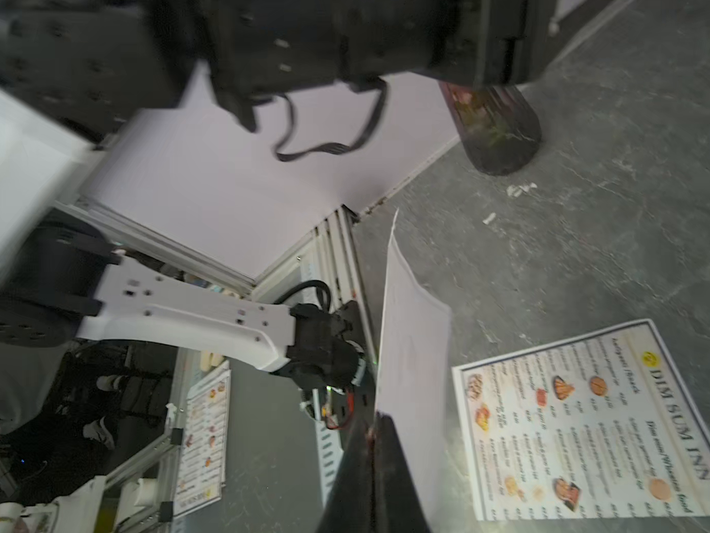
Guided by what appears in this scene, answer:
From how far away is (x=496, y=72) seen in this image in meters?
0.141

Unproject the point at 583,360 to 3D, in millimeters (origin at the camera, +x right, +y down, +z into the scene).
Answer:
(229, 86, 341)

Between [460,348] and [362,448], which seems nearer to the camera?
[362,448]

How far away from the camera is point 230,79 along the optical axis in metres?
0.134

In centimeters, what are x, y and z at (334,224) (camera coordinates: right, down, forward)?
(-4.0, -8.3, 69.8)

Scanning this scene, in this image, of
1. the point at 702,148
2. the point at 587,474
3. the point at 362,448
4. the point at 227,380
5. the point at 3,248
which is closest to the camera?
the point at 362,448

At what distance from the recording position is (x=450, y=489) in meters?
0.381

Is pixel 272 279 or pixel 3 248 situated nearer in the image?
pixel 3 248

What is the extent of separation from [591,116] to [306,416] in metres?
0.566

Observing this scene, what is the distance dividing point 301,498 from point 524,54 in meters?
0.548

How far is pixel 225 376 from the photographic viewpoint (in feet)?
2.415

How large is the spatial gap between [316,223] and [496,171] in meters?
0.383

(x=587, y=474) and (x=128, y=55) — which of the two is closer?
(x=128, y=55)

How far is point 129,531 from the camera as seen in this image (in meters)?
0.719

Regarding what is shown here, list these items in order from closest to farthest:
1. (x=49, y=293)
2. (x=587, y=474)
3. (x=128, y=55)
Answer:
(x=128, y=55), (x=49, y=293), (x=587, y=474)

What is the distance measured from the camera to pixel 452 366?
429 millimetres

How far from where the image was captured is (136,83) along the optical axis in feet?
0.424

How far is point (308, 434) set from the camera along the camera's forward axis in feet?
1.759

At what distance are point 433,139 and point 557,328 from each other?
36.0 centimetres

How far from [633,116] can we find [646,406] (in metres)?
0.309

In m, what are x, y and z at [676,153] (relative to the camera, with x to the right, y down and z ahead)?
(0.345, -0.113, 0.348)

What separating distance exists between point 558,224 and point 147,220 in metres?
0.696

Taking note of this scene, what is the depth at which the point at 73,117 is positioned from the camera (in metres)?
0.137
